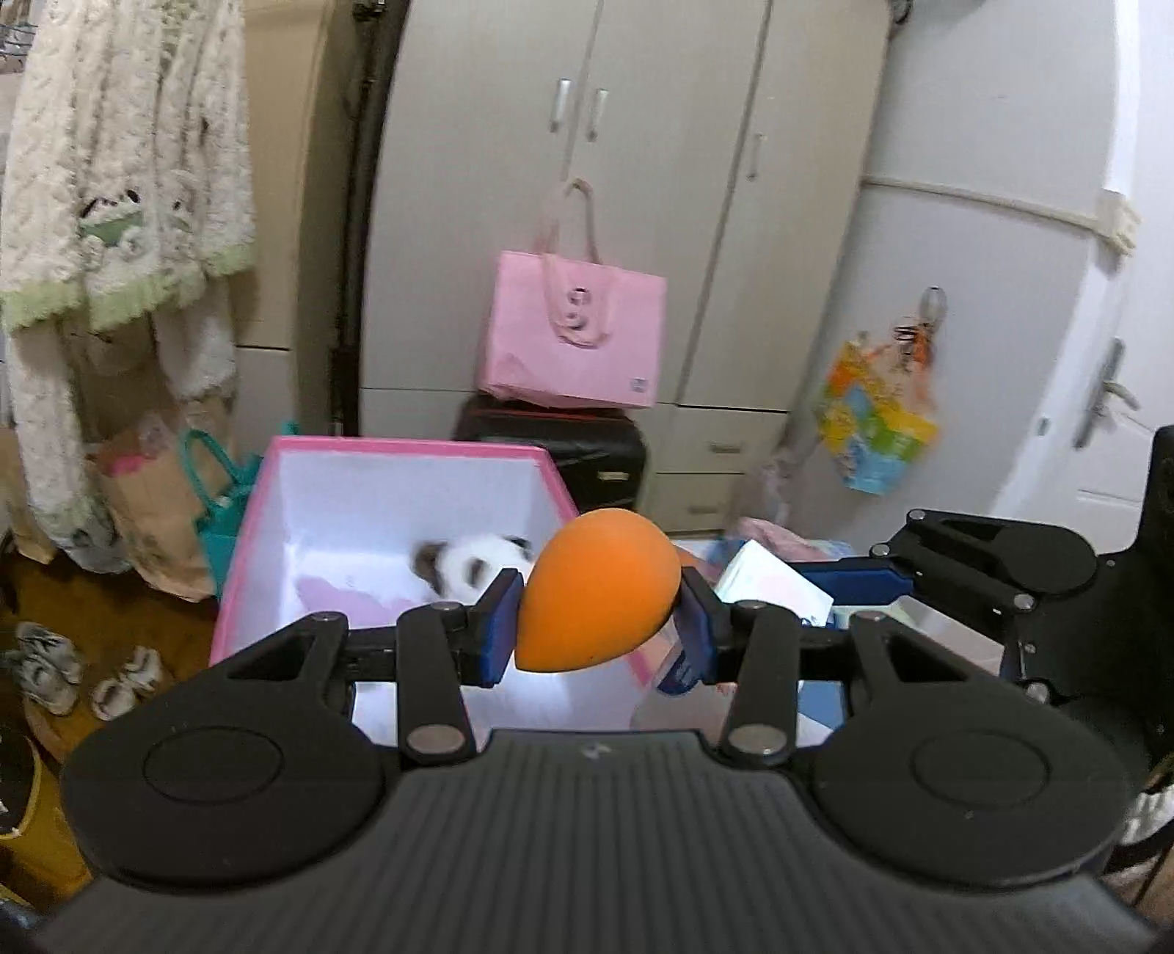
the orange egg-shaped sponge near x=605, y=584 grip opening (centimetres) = 4
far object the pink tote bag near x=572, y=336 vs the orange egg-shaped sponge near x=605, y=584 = pink tote bag
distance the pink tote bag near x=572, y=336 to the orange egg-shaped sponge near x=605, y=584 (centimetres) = 86
